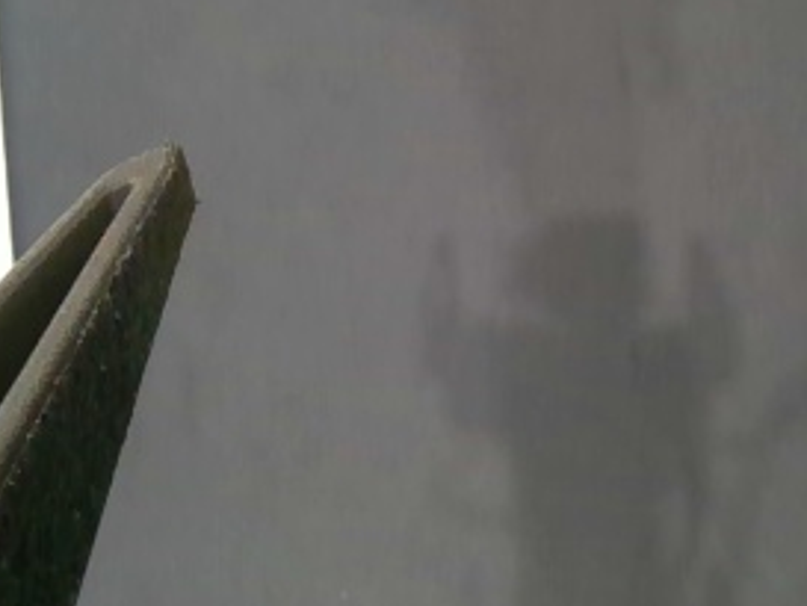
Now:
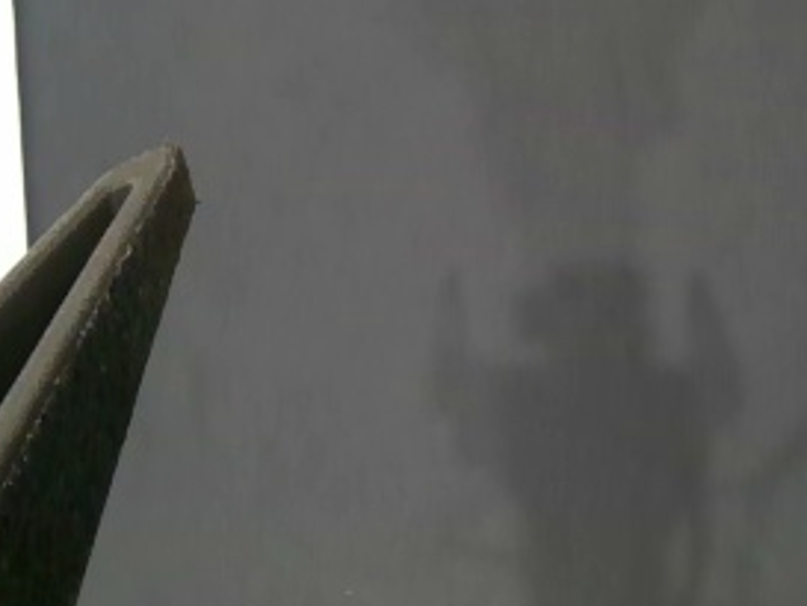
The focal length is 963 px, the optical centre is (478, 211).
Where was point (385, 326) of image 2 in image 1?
[381, 325]
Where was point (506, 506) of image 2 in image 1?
[504, 509]
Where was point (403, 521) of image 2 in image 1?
[399, 523]
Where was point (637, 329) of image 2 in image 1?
[638, 331]
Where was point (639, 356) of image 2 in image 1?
[641, 358]
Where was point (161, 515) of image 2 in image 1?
[152, 514]
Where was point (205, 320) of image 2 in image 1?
[196, 317]
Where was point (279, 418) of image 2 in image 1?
[272, 417]
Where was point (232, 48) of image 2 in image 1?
[221, 37]
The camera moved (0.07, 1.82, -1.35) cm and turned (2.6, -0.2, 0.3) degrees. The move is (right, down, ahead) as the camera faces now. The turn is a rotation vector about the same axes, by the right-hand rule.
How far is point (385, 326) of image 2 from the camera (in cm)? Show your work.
Same point in image 1: (381, 325)
Lens distortion: small
Corrected for the turn = (381, 325) rotated by (-2.6, 0.2, -0.3) degrees = (384, 370)
Disparity in y = 370 − 326 = 44 px
Pixels from centre = 370 − 211 = 159 px
Depth = (focal length × move down − pixels from centre × move ahead) / disparity = (963 × 1.82 − 159 × (-1.35)) / 44 = (1752.66 − (-214.65)) / 44 = 1967.31 / 44 = 44.7 cm
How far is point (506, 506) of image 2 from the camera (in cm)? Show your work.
Same point in image 1: (504, 509)
Lens distortion: small
Corrected for the turn = (504, 509) rotated by (-2.6, 0.2, -0.3) degrees = (509, 557)
Disparity in y = 557 − 506 = 51 px
Pixels from centre = 557 − 211 = 346 px
Depth = (focal length × move down − pixels from centre × move ahead) / disparity = (963 × 1.82 − 346 × (-1.35)) / 51 = (1752.66 − (-467.1)) / 51 = 2219.76 / 51 = 43.5 cm
